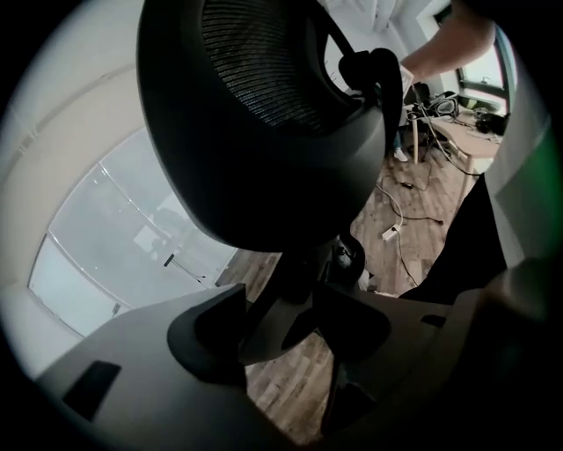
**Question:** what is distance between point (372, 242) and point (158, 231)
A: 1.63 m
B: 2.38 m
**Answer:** B

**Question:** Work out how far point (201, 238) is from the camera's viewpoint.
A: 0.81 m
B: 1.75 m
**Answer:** B

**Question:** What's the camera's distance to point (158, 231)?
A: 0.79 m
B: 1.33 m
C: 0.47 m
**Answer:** B

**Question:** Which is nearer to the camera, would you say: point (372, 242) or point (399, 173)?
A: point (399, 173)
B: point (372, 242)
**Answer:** B

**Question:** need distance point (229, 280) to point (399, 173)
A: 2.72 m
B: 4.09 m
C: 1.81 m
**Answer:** A

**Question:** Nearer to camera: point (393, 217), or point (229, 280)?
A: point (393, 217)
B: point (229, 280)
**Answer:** A

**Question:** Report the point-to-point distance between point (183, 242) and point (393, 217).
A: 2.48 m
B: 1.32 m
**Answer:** A

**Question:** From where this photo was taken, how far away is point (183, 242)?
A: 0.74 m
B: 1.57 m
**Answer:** B

